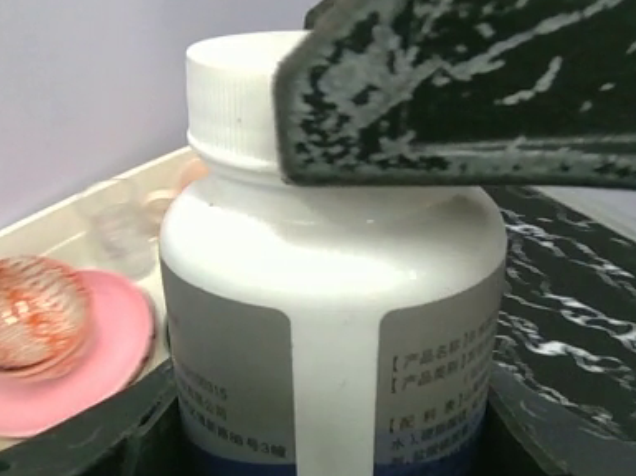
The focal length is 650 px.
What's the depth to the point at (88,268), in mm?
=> 721
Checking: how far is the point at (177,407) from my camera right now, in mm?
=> 102
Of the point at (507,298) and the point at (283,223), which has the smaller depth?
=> point at (283,223)
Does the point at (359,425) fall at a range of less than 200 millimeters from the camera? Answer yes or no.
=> yes
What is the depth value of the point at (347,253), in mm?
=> 77
